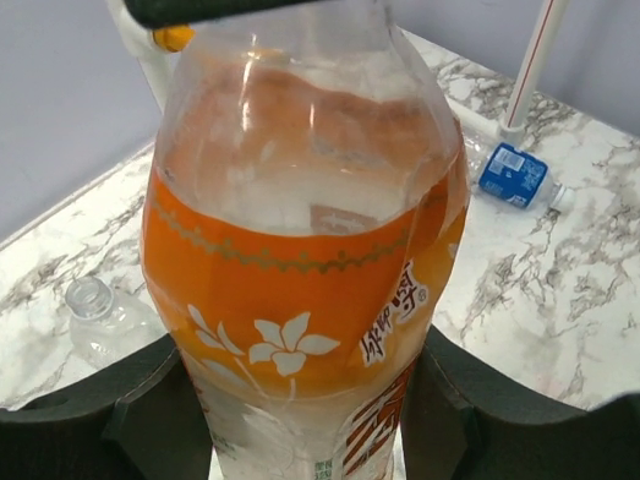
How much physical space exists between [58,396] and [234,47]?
63mm

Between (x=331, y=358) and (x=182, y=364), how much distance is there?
38 millimetres

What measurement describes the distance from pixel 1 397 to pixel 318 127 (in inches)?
23.11

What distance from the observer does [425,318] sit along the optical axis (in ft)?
0.30

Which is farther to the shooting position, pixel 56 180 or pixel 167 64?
pixel 56 180

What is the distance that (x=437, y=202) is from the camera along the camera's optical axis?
3.15 inches

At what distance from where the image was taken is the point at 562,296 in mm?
552

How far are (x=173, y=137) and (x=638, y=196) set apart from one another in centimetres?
71.7

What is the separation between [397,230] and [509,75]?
0.87 metres

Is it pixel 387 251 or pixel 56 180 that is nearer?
pixel 387 251

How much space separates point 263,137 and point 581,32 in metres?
0.80

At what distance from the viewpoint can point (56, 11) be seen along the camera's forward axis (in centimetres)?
54.3

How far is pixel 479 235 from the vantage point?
0.60 meters

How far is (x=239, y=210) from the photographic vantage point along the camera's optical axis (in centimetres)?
6.9

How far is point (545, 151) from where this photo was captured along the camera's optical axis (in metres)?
0.69

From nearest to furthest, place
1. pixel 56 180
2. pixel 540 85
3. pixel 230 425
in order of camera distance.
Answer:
pixel 230 425 → pixel 56 180 → pixel 540 85

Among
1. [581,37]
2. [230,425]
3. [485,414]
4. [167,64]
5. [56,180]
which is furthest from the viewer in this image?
[581,37]

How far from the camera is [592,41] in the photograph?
700 mm

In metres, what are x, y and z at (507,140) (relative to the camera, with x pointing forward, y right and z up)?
(0.661, 0.261, 0.138)

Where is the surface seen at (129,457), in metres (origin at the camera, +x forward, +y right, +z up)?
(0.073, -0.029, -0.033)

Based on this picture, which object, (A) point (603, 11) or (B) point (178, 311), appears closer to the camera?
(B) point (178, 311)

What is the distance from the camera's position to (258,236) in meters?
0.07

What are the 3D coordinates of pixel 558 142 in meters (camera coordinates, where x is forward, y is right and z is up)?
(0.693, 0.350, 0.143)
